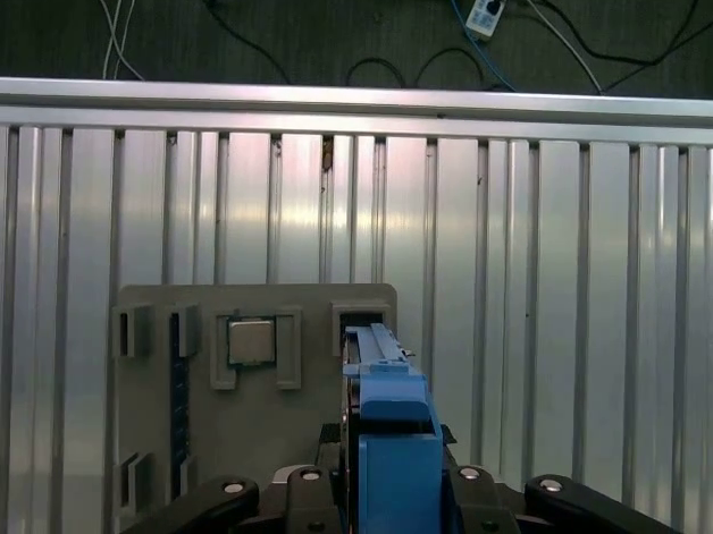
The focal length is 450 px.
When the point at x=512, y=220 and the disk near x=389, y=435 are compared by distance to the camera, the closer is the disk near x=389, y=435.
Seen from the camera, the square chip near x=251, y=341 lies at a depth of thirty-three centimetres.
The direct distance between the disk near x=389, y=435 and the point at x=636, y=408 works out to thirty-two centimetres.
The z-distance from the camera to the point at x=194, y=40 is one hundred nineteen centimetres.
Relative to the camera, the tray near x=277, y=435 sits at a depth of thirty-three centimetres.
